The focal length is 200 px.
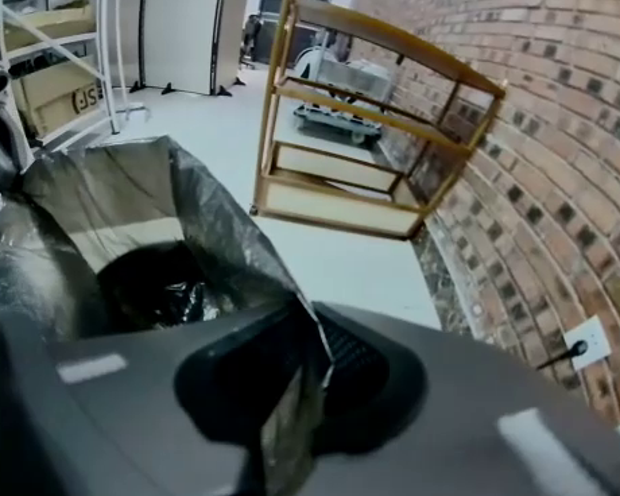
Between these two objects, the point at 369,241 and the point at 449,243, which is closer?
the point at 449,243

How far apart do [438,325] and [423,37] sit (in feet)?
4.89

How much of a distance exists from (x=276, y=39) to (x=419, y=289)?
2.919ft

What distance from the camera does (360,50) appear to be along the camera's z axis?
70.99 inches

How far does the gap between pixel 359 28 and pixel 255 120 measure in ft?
3.84

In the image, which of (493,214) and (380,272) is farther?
(380,272)

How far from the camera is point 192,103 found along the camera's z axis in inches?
50.23

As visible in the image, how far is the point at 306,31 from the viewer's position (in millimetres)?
2641

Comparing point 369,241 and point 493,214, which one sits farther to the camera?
point 369,241

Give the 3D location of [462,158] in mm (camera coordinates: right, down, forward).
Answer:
(527, -280, 552)

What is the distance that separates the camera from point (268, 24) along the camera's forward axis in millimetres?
2512

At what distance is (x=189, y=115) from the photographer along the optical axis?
1135 mm

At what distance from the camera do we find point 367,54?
1.58 m

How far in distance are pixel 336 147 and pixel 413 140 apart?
0.58 m

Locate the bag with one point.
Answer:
[128,205]

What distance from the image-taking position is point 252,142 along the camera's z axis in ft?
3.53

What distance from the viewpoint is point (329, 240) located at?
2.480 feet

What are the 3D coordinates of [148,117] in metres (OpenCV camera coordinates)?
(-1.128, -0.840, 0.987)
